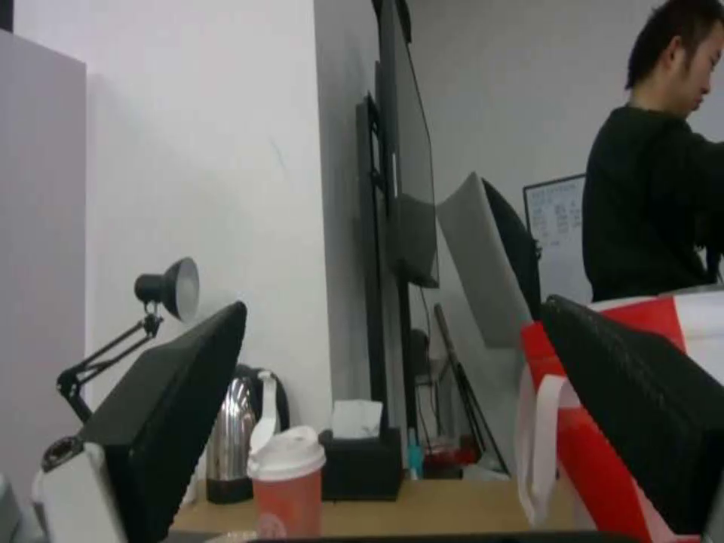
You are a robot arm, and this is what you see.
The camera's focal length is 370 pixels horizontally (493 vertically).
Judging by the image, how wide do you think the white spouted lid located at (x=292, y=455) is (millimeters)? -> 48
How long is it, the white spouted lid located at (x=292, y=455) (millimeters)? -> 79
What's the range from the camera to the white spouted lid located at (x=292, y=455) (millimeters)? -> 394
